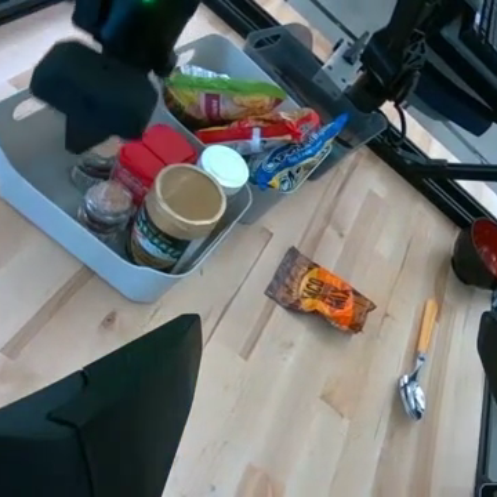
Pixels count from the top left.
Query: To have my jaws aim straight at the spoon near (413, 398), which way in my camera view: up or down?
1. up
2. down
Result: 2
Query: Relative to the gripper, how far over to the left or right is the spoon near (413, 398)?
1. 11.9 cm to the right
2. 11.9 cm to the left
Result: 1
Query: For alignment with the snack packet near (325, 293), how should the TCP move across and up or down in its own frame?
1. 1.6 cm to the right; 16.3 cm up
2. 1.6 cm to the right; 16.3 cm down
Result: 2
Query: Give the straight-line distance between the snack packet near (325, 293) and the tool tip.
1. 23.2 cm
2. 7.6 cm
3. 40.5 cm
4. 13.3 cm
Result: 3
